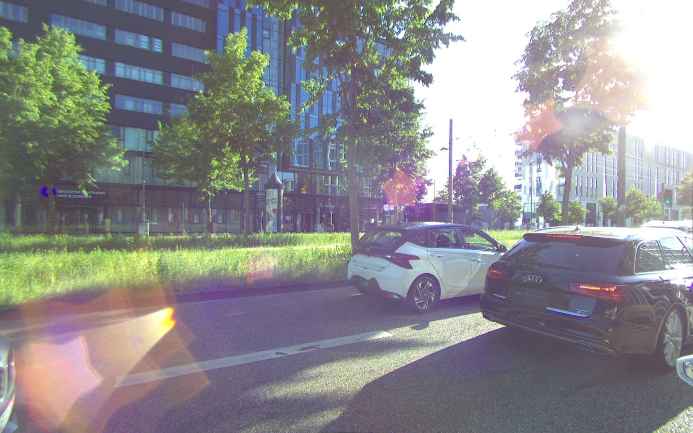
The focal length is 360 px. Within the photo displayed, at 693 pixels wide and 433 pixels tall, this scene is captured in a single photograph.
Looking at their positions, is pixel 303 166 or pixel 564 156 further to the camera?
pixel 303 166

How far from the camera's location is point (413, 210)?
41.9 m

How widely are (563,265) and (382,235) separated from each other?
3.33 m

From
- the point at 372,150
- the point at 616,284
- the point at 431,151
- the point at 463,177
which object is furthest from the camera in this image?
the point at 463,177

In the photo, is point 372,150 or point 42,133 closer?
point 42,133

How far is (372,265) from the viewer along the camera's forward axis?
19.5 ft

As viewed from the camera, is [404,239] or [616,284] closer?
[616,284]

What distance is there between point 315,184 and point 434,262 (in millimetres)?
44081

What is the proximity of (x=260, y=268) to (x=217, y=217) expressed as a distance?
37.3 m

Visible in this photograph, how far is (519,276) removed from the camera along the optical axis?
13.3ft

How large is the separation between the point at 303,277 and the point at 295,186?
51.6 meters

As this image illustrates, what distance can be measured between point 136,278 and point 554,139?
13713mm

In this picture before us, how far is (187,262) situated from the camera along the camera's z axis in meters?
7.26

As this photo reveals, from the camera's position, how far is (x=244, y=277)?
728 centimetres

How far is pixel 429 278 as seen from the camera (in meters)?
5.91

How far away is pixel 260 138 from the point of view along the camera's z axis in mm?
19185

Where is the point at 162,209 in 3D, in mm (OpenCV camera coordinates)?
(-20665, -1039, 39426)

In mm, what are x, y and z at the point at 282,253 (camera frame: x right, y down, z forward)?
(-1694, 858, 9092)

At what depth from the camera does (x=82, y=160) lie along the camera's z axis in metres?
23.9

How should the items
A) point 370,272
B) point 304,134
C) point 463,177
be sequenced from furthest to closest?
point 463,177, point 304,134, point 370,272

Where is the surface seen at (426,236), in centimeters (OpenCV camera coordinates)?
(156, 34, 720)

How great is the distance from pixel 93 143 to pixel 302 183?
103 ft

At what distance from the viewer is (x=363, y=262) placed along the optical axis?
6182mm
